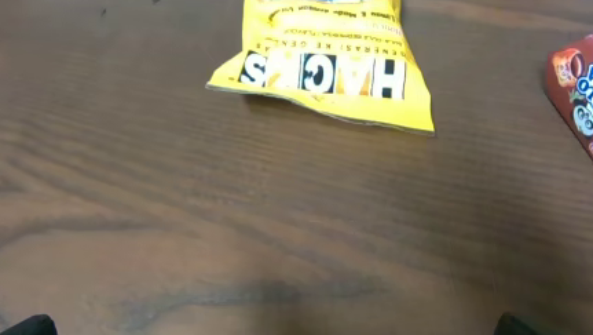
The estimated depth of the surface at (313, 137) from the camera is 0.240 m.
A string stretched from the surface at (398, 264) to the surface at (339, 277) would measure 0.027 m.
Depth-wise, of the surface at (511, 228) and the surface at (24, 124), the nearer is the surface at (511, 228).
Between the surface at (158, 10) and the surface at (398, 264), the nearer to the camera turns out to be the surface at (398, 264).
